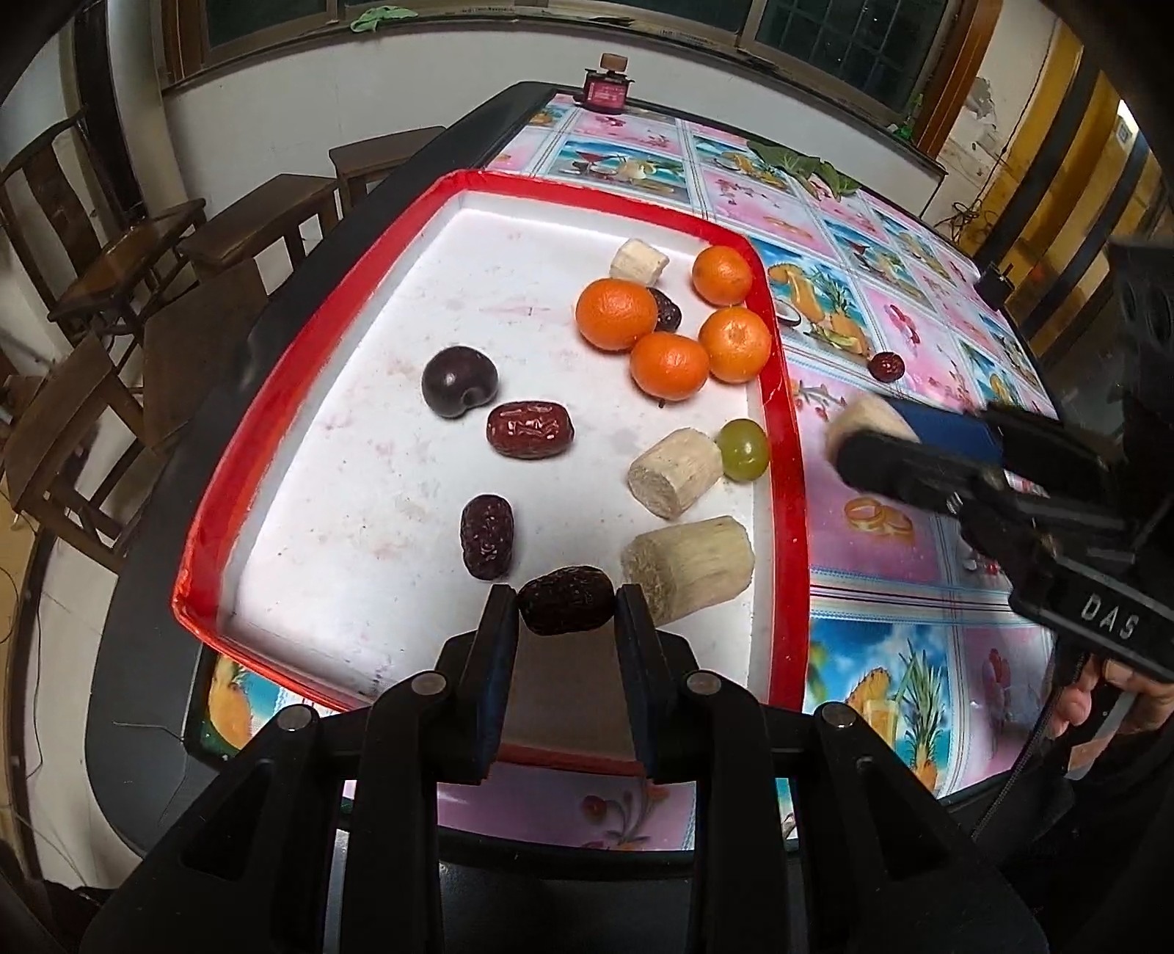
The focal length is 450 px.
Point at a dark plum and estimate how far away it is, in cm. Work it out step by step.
Pixel: (459, 381)
Endpoints: (423, 397), (493, 363)
Size in pixels = √((493 − 423)² + (397 − 363)²) = 78 px
Actual size ≈ 3.0 cm
Depth = focal length × actual size / size in pixels = 450 × 3.0 / 78 = 17.3 cm
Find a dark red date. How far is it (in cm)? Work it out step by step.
Pixel: (565, 599)
Endpoints: (558, 568), (575, 633)
Size in pixels = √((575 − 558)² + (633 − 568)²) = 67 px
Actual size ≈ 1.8 cm
Depth = focal length × actual size / size in pixels = 450 × 1.8 / 67 = 12.1 cm
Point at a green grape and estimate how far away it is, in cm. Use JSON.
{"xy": [742, 448], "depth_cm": 17.1}
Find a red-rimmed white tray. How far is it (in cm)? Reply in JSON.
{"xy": [469, 183], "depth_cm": 24.8}
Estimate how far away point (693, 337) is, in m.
0.225
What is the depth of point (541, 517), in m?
0.163
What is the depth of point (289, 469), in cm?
15.8
